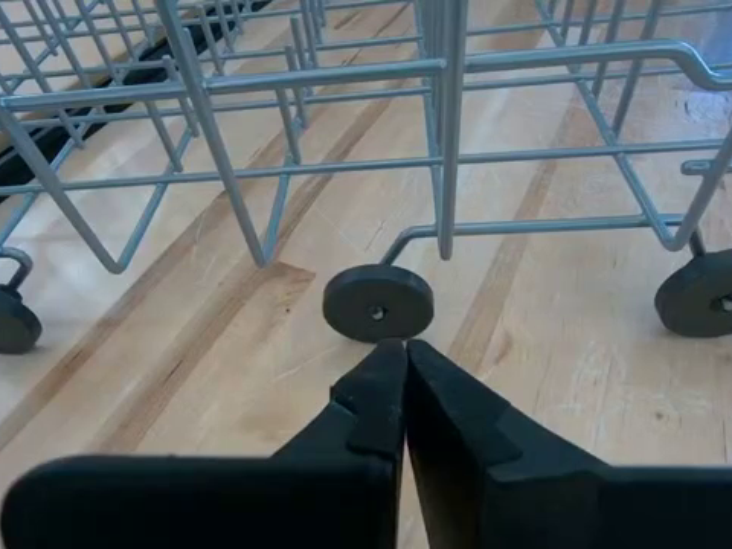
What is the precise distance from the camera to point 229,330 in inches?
8.99

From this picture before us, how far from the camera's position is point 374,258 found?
0.817ft

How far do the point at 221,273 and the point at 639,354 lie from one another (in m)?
0.195

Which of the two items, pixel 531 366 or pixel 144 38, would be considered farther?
pixel 144 38

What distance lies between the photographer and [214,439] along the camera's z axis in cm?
19.4

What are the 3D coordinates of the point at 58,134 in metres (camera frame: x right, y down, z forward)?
(-0.221, -0.100, 0.343)

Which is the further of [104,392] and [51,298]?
[51,298]

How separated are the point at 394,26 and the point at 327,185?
0.206m

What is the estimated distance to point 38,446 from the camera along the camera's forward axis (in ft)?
0.648

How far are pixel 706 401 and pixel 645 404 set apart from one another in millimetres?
22

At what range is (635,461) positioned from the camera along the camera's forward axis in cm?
17.7

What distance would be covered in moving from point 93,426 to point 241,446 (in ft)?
0.220

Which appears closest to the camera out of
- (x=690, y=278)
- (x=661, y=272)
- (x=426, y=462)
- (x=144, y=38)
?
(x=426, y=462)

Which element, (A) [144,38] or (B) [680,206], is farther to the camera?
(A) [144,38]

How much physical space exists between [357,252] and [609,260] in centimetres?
12.0

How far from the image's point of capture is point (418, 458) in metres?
0.086

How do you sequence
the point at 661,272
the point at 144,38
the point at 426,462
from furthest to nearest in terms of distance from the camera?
the point at 144,38 → the point at 661,272 → the point at 426,462

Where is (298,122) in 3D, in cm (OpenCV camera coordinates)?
(-4.6, -10.3, 33.3)

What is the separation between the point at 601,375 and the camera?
0.652 ft

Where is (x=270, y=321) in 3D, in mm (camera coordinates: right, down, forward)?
(-45, 22, 230)

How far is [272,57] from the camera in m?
0.400

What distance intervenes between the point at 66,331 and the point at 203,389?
0.086 m

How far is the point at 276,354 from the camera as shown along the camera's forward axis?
0.218 meters
